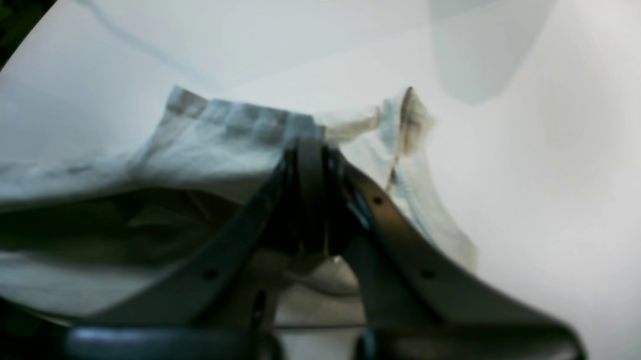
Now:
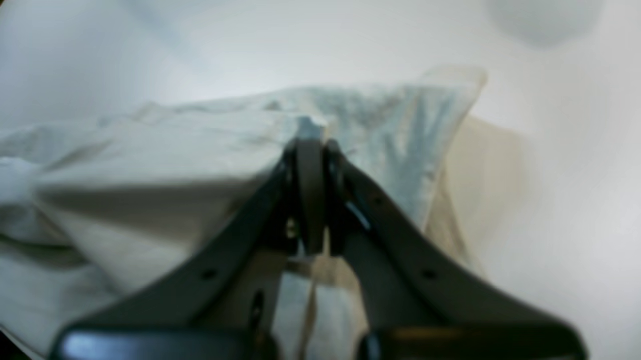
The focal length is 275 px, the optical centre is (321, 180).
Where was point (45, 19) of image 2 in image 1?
[122, 77]
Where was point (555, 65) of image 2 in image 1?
[492, 110]
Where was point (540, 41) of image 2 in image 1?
[482, 97]
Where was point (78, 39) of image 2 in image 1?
[157, 93]
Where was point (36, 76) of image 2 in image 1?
[122, 118]
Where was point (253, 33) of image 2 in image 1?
[300, 91]
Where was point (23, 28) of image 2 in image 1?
[102, 83]
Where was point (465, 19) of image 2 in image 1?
[438, 84]
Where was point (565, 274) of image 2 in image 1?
[511, 219]
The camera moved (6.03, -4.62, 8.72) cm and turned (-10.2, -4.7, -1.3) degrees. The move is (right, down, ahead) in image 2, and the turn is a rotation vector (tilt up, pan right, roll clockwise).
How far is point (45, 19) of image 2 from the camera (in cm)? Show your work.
Match in image 1: (122, 77)
Lens distortion: too large to triangulate
Depth by eye ≈ 31.5 cm
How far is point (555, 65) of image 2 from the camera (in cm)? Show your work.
Match in image 1: (492, 110)
Lens distortion: small
With the camera's turn undone = (492, 110) rotated by (10.2, 4.7, 1.3) degrees = (540, 53)
Shift in x = 540 - 555 = -15 px
Pixels from centre = 540 - 321 = 219 px
Depth = (focal length * move right - pixels from centre * move ahead) / shift = (275 * 6.03 - 219 * 8.72) / (-15) = (1658.25 - 1909.68) / (-15) = -251.43 / (-15) = 16.8 cm
